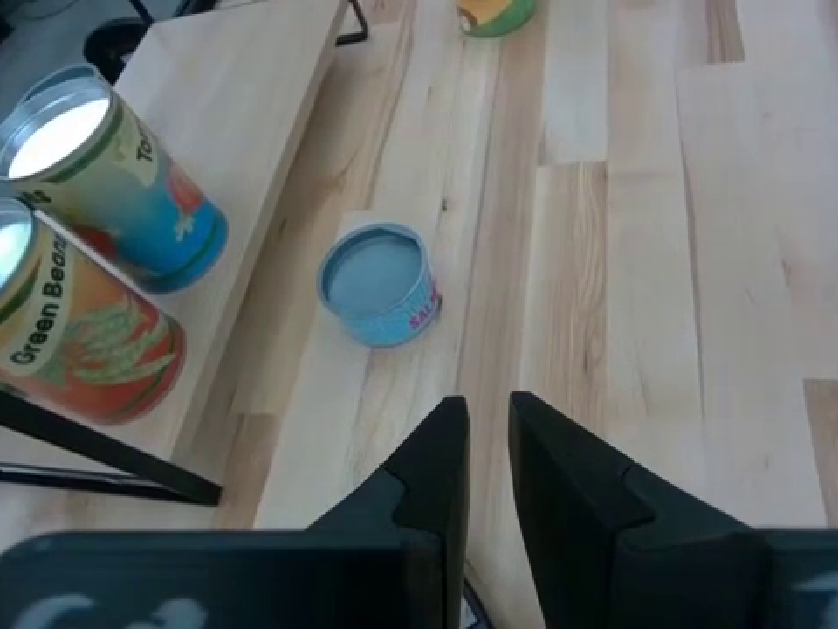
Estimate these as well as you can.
Prompt: Which side would I find the small salmon can at (379, 294) on relative to my fingers, left or right?
Response: left

Prompt: How far must I push the gripper forward so the fingertips line up with the small salmon can at (379, 294) (inches)?
Response: 8.3 inches

